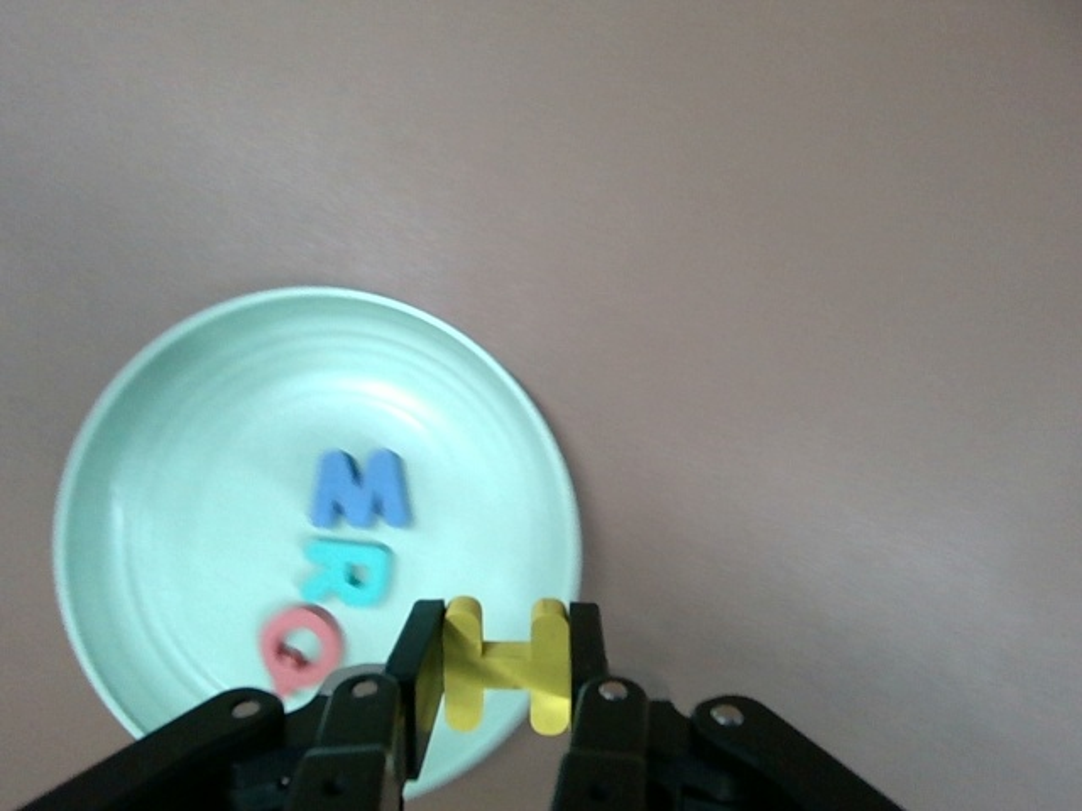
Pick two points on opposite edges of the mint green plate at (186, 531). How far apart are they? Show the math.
Physical size ≈ 19.4 cm
Opposite edges: (55, 549), (547, 428)
Size in pixels = sqrt((547 - 55)^2 + (549 - 428)^2) = 507 px
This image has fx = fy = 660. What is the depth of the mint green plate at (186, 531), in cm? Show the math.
Depth = focal length * physical size / size in pixels = 660 * 19.4 / 507 = 25.3 cm
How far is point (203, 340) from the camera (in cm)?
25.3
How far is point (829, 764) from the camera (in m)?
0.097
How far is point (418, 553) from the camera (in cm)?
26.7
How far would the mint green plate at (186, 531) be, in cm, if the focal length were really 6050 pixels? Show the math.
Depth = focal length * physical size / size in pixels = 6050 * 19.4 / 507 = 231.5 cm
